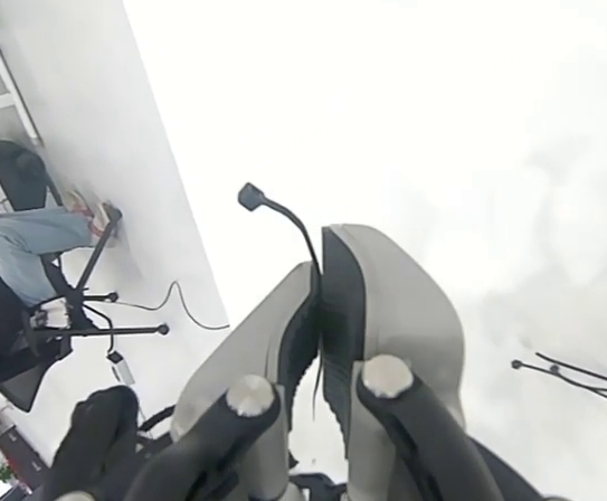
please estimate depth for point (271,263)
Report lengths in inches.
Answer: 18.4 in
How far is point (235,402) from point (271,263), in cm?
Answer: 37.9 cm
